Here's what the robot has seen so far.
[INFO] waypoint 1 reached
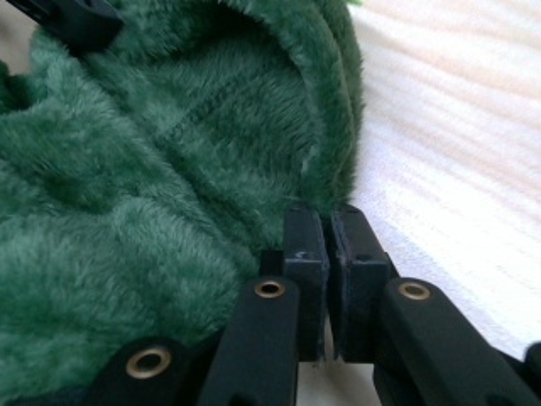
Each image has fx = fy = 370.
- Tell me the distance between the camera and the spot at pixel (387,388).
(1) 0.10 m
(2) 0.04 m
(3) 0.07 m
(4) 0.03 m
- 3
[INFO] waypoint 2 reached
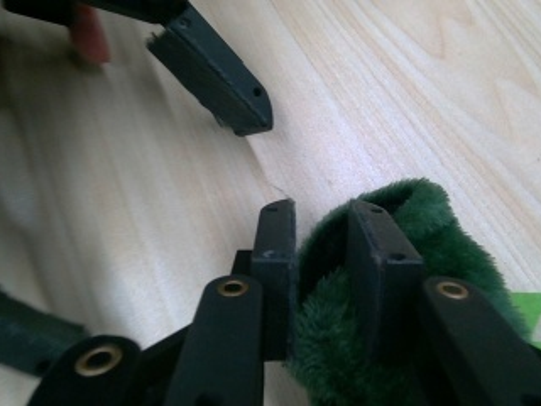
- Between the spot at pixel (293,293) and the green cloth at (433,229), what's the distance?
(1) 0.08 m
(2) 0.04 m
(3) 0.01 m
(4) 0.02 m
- 2
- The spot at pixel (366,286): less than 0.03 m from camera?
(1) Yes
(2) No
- 2
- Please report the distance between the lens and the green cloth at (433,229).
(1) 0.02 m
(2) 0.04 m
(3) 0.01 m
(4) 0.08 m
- 4
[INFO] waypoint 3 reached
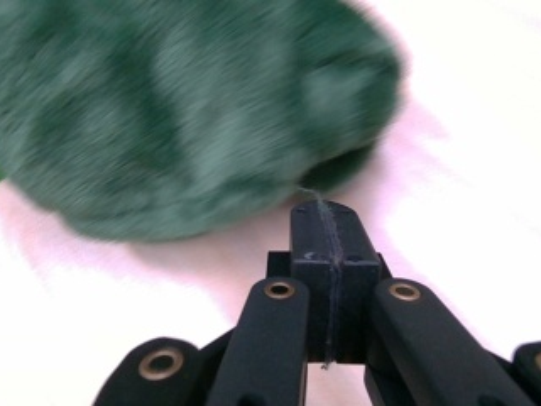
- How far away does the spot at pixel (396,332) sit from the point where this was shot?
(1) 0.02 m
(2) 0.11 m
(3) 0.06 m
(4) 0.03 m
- 3
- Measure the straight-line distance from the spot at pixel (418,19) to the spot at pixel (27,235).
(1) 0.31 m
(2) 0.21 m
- 2
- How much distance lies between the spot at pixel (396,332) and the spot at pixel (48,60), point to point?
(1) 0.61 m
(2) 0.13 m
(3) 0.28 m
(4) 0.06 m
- 2
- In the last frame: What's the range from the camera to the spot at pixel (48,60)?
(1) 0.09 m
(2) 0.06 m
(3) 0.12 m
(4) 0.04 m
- 3
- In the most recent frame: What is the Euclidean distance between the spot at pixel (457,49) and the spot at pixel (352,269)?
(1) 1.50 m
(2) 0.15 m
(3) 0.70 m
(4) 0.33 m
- 2
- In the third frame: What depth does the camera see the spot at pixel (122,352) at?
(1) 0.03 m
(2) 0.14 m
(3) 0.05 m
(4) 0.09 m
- 2
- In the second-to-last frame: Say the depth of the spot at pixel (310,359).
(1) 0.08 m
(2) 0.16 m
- 1
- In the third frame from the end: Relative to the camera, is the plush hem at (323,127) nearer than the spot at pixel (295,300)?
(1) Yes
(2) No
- 2
